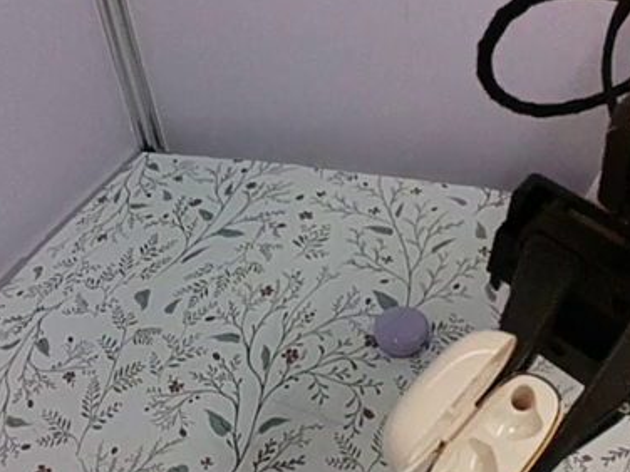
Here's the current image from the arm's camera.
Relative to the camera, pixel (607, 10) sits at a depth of 53 centimeters.
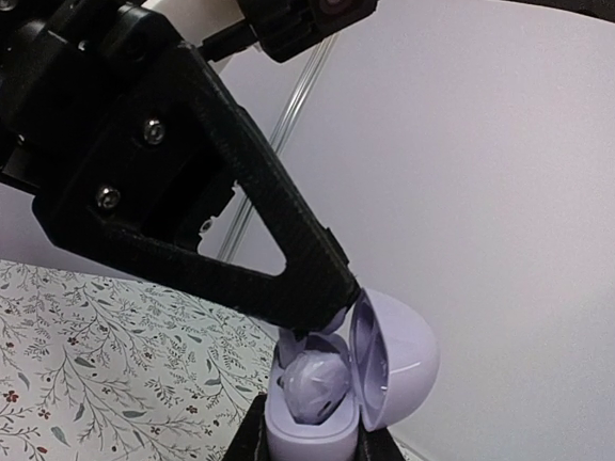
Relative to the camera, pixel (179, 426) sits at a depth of 41 centimeters.
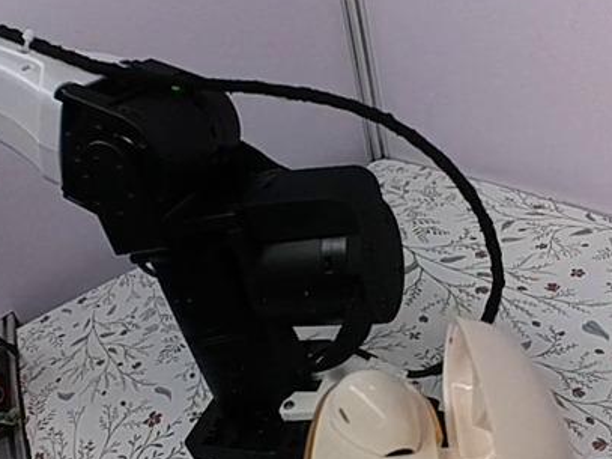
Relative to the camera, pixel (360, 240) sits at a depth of 20 centimeters.
